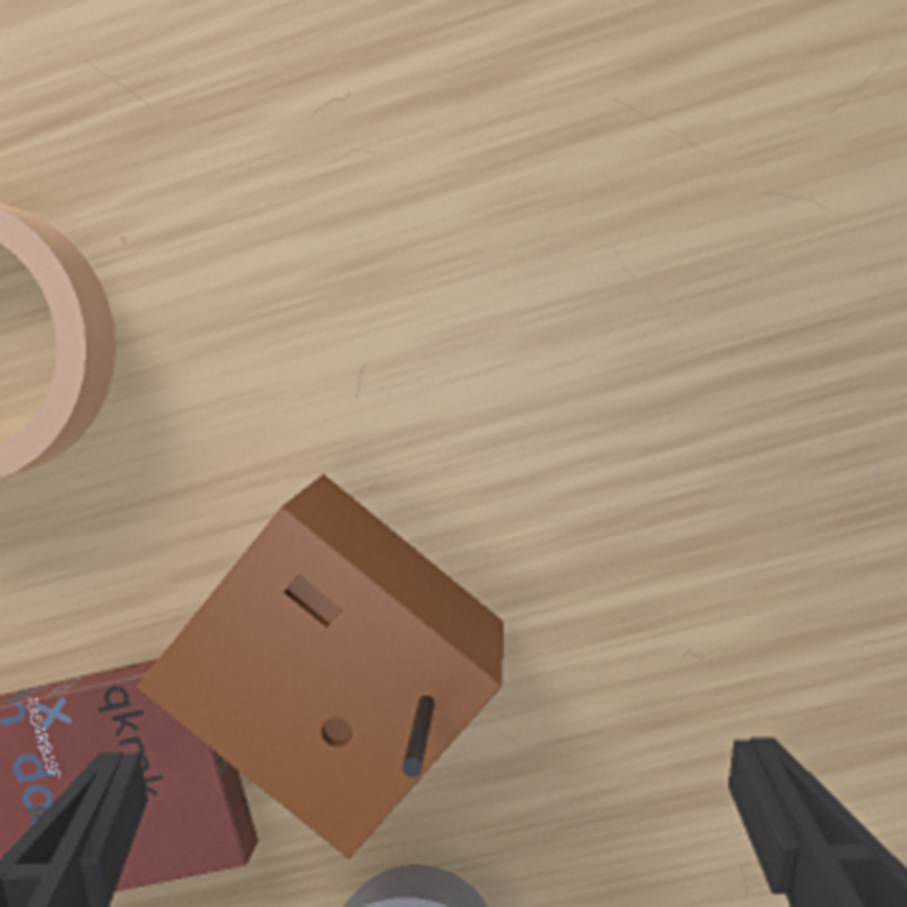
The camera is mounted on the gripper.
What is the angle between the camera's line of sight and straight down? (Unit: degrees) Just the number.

8

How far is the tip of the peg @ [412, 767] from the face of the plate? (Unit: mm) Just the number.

42

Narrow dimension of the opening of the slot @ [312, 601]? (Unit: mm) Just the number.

7

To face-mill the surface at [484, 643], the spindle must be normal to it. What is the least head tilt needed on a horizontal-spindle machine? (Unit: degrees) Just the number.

0

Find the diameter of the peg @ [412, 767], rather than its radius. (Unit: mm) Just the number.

5

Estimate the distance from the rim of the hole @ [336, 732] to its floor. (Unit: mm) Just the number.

5

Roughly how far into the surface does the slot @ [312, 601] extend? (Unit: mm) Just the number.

5

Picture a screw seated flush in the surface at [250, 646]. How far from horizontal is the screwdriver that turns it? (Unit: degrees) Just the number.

90

